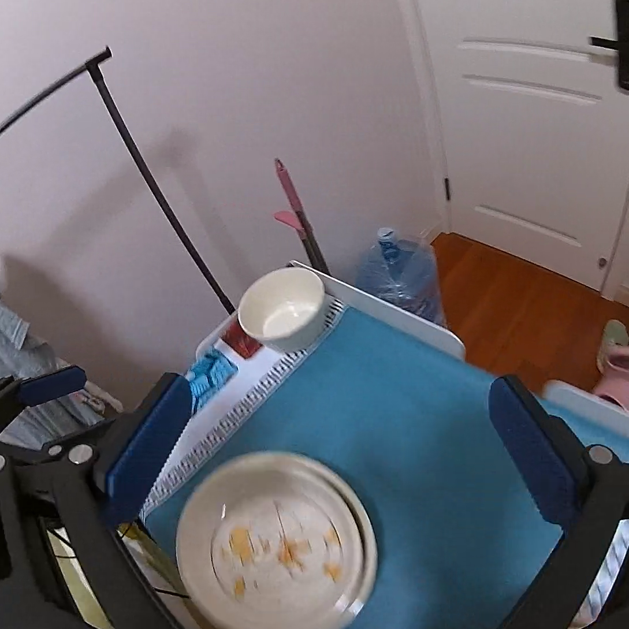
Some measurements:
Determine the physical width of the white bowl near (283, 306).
10.0 cm

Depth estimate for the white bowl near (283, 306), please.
42.2 cm

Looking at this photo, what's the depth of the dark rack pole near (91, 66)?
33.7 cm

